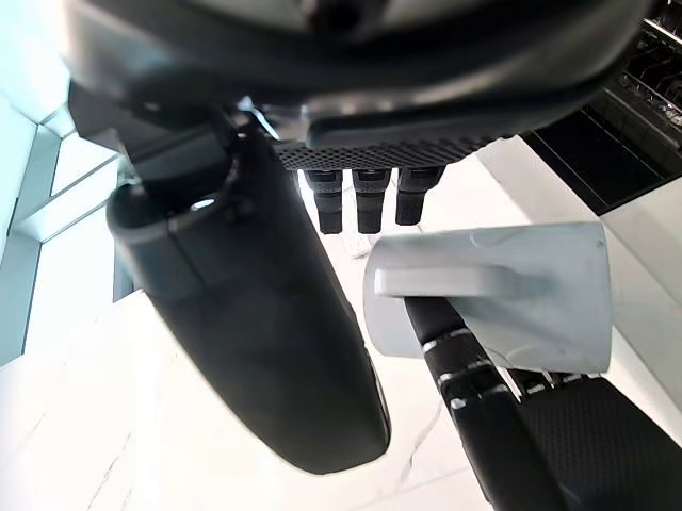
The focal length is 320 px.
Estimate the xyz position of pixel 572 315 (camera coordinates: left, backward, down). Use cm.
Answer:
(-8.6, -12.2, 2.1)

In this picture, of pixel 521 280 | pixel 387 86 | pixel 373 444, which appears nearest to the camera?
pixel 387 86

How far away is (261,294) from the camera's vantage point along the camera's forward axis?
55 mm

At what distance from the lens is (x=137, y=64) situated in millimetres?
43

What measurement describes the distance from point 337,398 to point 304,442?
13mm

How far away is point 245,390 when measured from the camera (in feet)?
0.206

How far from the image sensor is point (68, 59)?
0.148ft

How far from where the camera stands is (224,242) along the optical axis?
1.97 inches

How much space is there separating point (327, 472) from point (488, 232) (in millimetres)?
109

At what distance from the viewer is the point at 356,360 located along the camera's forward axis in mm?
72

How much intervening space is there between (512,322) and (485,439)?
5.1 cm

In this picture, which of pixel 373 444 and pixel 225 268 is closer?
pixel 225 268

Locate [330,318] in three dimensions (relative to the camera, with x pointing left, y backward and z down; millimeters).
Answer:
(3, -65, 12)

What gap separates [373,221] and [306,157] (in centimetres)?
7.8

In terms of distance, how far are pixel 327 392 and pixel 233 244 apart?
3.8 centimetres

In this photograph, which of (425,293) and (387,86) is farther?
(425,293)

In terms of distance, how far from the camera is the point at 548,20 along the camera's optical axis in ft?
0.140

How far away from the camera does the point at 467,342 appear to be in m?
0.118

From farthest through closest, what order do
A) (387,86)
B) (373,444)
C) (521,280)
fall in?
1. (521,280)
2. (373,444)
3. (387,86)

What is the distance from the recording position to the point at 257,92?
0.155 feet

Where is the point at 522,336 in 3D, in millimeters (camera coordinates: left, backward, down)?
(-72, -131, 32)

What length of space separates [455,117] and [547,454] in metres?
0.156

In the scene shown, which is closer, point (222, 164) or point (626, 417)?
point (222, 164)
